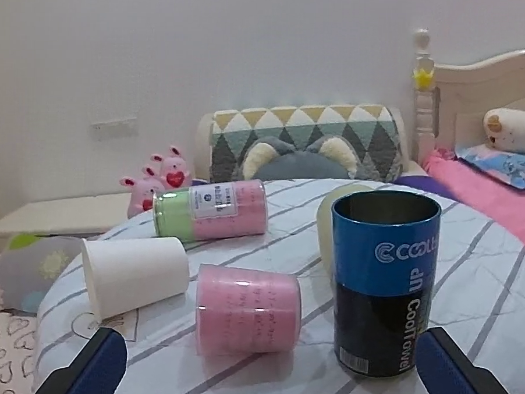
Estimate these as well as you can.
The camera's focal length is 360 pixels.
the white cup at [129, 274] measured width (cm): 5.7
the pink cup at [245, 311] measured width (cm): 6.6
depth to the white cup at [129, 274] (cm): 27.4
